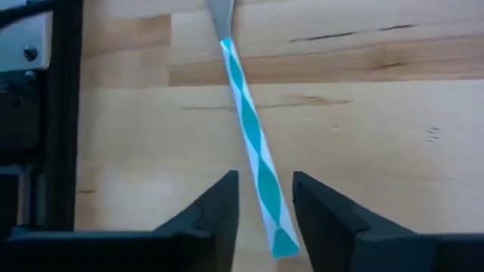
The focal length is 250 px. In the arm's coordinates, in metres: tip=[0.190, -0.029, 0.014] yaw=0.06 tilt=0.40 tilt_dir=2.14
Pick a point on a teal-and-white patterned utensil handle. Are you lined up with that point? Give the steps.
Teal-and-white patterned utensil handle: pixel (253, 151)
Spot straight below the gripper: (269, 176)
Error right in the picture ≈ -0.009 m
Error up in the picture ≈ 0.013 m
Picture right, in the arm's axes = (cos(yaw), sin(yaw)) = (cos(0.06), sin(0.06)) = (0.998, 0.060)
Picture up, in the arm's axes = (-sin(yaw), cos(yaw)) = (-0.060, 0.998)
Move = error right * picture right + error up * picture up = -0.009 * (0.998, 0.060) + 0.013 * (-0.060, 0.998) = (-0.010, 0.012) m
Target = tip + move = (0.190, -0.029) + (-0.010, 0.012) = (0.180, -0.017) m
Length of the move = sqrt((-0.010)^2 + 0.012^2) = 0.016 m
Lined up (within 0.02 m)? 0.016 < 0.02, so yes
